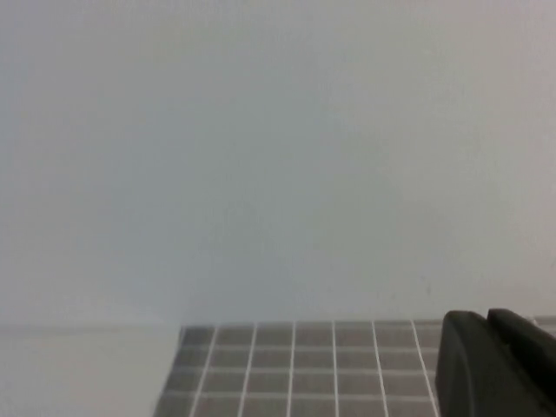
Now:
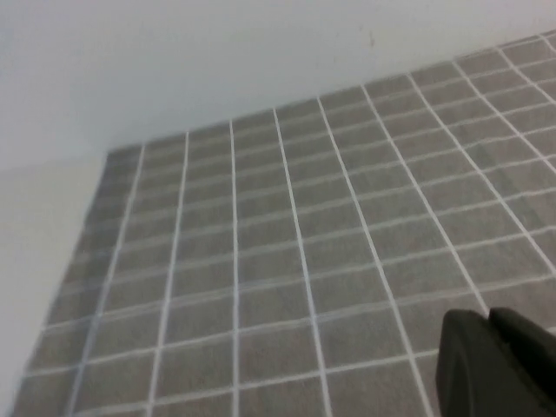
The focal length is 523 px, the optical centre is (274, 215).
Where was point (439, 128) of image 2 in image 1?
hidden
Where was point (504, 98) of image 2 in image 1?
hidden
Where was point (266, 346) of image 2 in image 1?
out of view
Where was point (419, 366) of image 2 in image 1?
out of view
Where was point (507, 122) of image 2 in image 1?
out of view
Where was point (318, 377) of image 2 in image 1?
out of view
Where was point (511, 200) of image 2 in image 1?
out of view
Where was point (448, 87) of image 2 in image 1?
hidden
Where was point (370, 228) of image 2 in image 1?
out of view
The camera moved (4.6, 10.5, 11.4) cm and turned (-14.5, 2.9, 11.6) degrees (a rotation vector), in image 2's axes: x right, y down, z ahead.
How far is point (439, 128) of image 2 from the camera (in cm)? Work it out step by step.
In image 1: hidden, so can't triangulate
Estimated depth ≈ 48.5 cm
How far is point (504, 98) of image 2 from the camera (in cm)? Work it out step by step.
In image 1: hidden, so can't triangulate
Estimated depth ≈ 50.5 cm
